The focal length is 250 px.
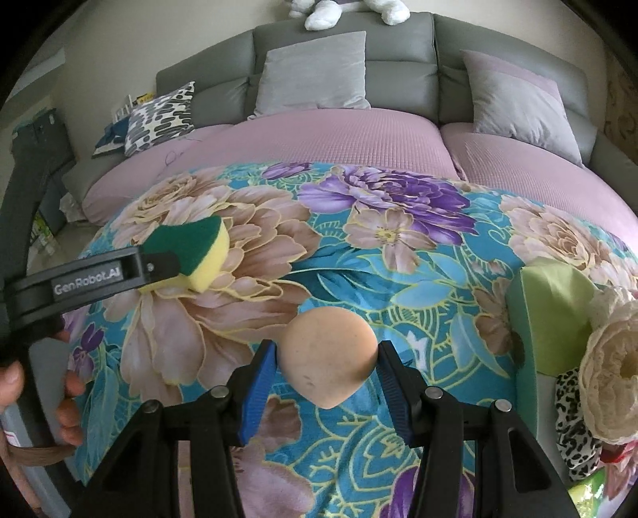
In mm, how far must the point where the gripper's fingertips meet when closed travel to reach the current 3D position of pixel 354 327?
26

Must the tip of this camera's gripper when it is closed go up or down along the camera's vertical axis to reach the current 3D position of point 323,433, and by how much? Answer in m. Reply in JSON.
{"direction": "down", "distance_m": 0.050}

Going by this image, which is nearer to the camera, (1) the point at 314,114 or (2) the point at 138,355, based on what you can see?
(2) the point at 138,355

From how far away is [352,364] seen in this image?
103 mm

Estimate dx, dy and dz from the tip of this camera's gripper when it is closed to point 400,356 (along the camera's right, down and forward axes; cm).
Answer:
(4.7, 1.1, 1.5)

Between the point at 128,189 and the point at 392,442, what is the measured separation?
952 millimetres

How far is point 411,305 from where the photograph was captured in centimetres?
16.8

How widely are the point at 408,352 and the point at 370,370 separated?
51 mm

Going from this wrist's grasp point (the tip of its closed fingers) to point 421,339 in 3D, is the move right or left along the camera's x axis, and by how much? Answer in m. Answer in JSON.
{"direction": "right", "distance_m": 0.063}

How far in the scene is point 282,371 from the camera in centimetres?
10.8

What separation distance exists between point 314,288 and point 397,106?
0.825m

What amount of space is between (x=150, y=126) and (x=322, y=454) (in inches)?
51.25

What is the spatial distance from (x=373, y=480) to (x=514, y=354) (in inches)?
4.90

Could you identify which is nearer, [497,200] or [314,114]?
[497,200]

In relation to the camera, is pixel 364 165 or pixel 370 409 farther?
pixel 364 165

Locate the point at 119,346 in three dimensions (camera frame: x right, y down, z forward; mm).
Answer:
(-193, 62, 166)

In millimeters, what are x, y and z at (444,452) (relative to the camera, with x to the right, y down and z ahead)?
(31, 44, 46)

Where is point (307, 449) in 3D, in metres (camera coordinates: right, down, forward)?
(-0.009, 0.095, 0.115)

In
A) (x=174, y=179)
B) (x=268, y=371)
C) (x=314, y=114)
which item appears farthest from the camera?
(x=314, y=114)

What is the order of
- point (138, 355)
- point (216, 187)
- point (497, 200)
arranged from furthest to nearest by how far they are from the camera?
point (216, 187)
point (497, 200)
point (138, 355)

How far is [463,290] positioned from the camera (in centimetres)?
16.9

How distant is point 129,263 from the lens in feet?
0.279

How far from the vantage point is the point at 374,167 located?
1.080 ft

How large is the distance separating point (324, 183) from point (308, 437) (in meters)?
0.278

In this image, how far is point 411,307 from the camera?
0.549 feet

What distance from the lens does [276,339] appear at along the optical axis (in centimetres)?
16.0

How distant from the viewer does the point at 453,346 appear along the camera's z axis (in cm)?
14.3
